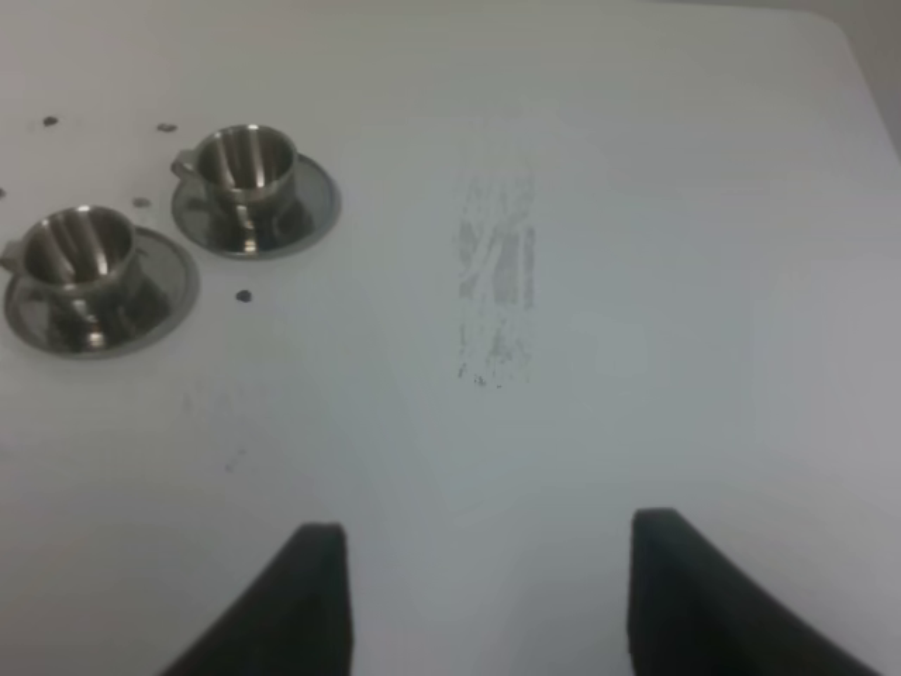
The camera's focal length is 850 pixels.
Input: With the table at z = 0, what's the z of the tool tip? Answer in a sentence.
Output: To bring its tips level with the table, the hand must descend 9.4 in.
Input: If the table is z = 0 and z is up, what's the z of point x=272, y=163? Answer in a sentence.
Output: Relative to the table, the height of point x=272, y=163 is 1.3 in.
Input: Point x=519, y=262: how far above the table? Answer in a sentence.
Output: Relative to the table, the height of point x=519, y=262 is 0.0 in.
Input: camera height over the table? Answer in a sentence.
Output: The lens's height over the table is 13.8 in.
